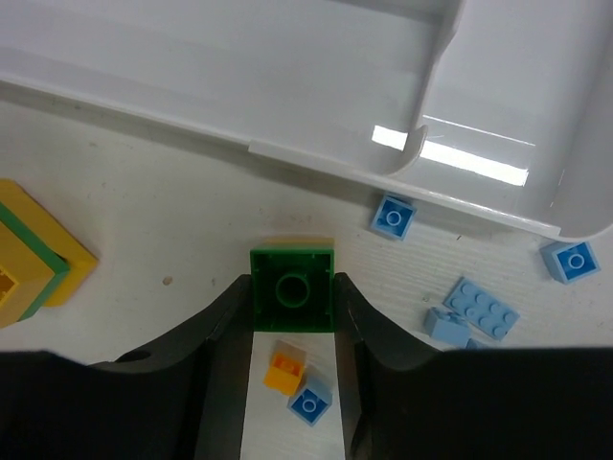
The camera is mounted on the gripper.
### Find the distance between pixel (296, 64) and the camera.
173 millimetres

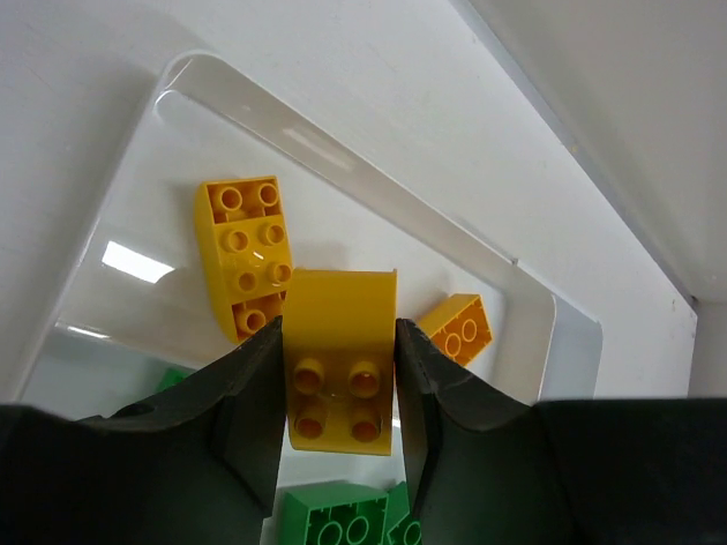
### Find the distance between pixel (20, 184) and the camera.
149 millimetres

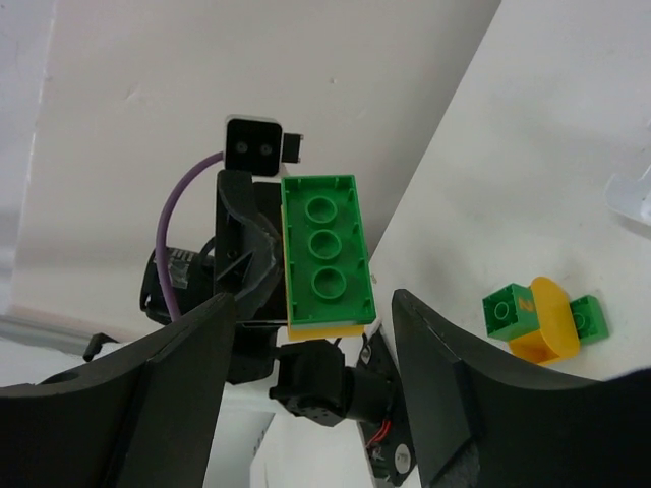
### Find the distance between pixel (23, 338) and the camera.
684 millimetres

